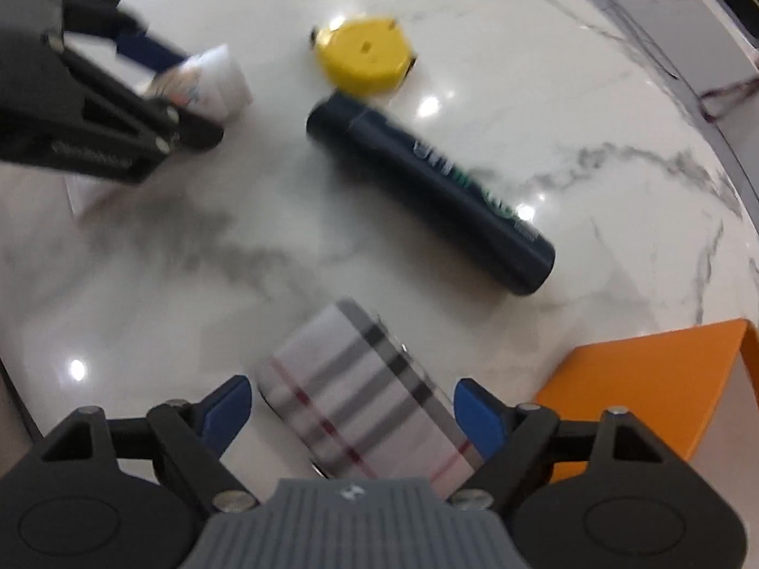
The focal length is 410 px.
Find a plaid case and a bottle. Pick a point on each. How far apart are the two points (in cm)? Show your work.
Plaid case: at (370, 416), depth: about 15.8 cm
Bottle: at (424, 179), depth: about 17.1 cm
Gap in the image plane: about 10.2 cm
Depth gap = 17.1 - 15.8 = 1.3 cm
Total distance = sqrt(gap in the image plane^2 + depth gap^2) = sqrt(10.2^2 + 1.3^2) = 10.3 cm
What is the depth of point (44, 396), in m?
0.16
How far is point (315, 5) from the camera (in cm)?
22.3
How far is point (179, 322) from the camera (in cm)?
17.6
